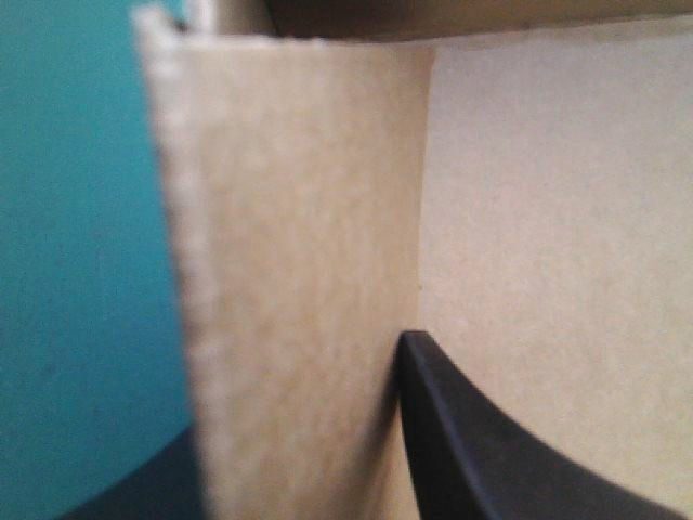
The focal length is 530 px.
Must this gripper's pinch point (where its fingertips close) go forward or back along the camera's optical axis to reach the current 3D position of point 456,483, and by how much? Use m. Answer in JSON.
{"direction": "back", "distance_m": 0.050}

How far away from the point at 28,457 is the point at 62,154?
163 millimetres

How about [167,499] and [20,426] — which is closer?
[167,499]

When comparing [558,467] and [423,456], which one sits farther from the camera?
[423,456]

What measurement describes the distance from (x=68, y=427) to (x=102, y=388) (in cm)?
2.5

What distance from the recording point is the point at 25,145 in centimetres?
30.7

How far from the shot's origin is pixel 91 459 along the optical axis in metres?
0.281

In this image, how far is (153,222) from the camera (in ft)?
0.988

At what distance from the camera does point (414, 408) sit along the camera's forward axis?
0.332 ft

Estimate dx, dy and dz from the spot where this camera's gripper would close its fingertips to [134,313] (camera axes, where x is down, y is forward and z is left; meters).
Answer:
(0.012, 0.173, 0.115)

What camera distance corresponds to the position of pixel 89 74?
0.314m

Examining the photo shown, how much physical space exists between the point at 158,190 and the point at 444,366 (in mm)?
244

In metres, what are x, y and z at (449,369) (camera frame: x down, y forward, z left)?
(0.025, 0.097, -0.019)

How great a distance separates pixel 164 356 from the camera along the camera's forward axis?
0.289m

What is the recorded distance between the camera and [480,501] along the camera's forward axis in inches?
2.38

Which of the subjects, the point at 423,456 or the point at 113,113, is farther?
the point at 113,113

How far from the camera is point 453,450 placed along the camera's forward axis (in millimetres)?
74

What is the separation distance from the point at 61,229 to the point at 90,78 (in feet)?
0.293

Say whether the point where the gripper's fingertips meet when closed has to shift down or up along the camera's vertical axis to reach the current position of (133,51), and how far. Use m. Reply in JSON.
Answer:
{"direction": "up", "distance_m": 0.138}

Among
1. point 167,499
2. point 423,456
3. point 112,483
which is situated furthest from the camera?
point 112,483

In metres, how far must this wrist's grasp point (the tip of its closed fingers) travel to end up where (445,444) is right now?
0.045

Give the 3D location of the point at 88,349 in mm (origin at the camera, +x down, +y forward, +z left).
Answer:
(62, 290, 136)

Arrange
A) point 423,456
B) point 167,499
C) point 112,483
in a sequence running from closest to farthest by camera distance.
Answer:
point 167,499 < point 423,456 < point 112,483

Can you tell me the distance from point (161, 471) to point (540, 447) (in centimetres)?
5.0

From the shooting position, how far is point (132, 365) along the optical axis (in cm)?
28.9

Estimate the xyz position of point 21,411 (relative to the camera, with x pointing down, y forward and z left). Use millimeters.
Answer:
(93, 284, 169)

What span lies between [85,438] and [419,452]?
0.245 meters
